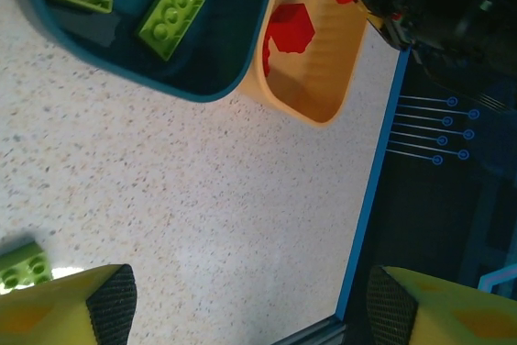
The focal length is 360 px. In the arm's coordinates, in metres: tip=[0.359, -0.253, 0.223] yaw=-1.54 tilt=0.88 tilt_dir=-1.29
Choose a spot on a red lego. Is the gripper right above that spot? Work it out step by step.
Red lego: pixel (290, 28)
Where the gripper would land: (5, 147)
Offset right in the image ≈ 0.256 m
Offset up in the image ≈ 0.081 m
Image right, in the arm's axes = (cos(yaw), sin(yaw)) = (cos(-1.54), sin(-1.54)) = (0.031, -1.000)
Image up, in the arm's axes = (-sin(yaw), cos(yaw)) = (1.000, 0.031)
Move = offset right × image right + offset up × image up = 0.256 × (0.031, -1.000) + 0.081 × (1.000, 0.031) = (0.089, -0.253) m
Target = tip + move = (0.359, -0.253) + (0.089, -0.253) = (0.448, -0.506) m
Distance to move = √(0.089² + (-0.253)²) = 0.268 m
Lined up (within 0.02 m)? 0.268 ≥ 0.02, so no
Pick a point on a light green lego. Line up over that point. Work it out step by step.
Light green lego: pixel (170, 17)
Where the gripper would land: (5, 147)
Offset right in the image ≈ 0.124 m
Offset up in the image ≈ 0.085 m
Image right, in the arm's axes = (cos(yaw), sin(yaw)) = (cos(-1.54), sin(-1.54)) = (0.031, -1.000)
Image up, in the arm's axes = (-sin(yaw), cos(yaw)) = (1.000, 0.031)
Move = offset right × image right + offset up × image up = 0.124 × (0.031, -1.000) + 0.085 × (1.000, 0.031) = (0.089, -0.121) m
Target = tip + move = (0.359, -0.253) + (0.089, -0.121) = (0.448, -0.374) m
Distance to move = √(0.089² + (-0.121)²) = 0.150 m
Lined up already (within 0.02 m)? 0.150 ≥ 0.02, so no
